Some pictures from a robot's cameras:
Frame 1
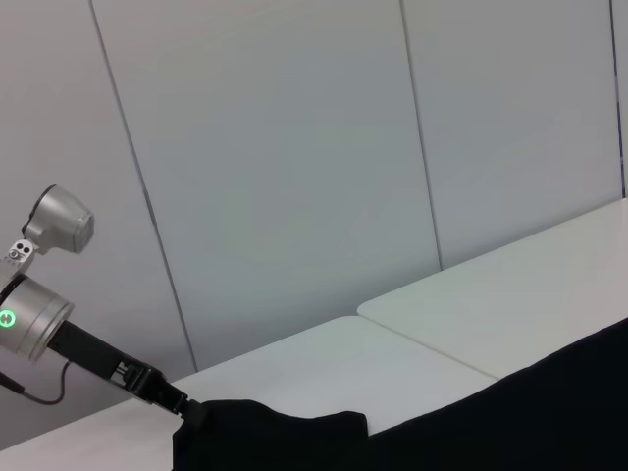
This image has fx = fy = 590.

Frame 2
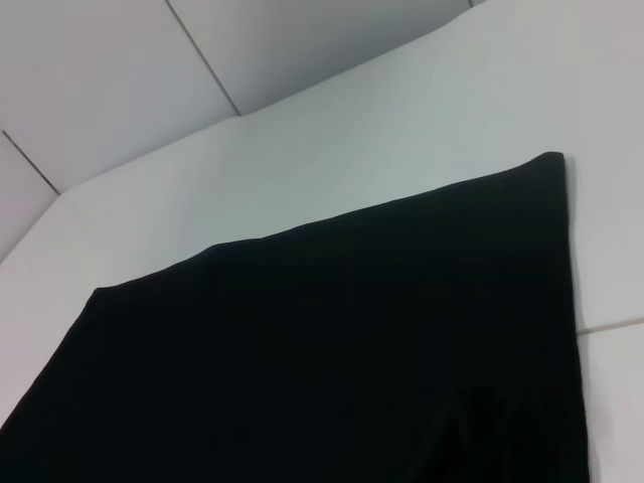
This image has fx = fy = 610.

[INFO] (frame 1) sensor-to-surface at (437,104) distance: 86.9cm
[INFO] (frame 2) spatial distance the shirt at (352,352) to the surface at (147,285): 32.3cm
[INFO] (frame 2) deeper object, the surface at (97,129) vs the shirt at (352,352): The surface at (97,129)
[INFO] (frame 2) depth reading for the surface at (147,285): 66.0cm
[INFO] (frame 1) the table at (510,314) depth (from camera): 69.7cm
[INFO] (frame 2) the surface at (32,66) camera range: 97.1cm
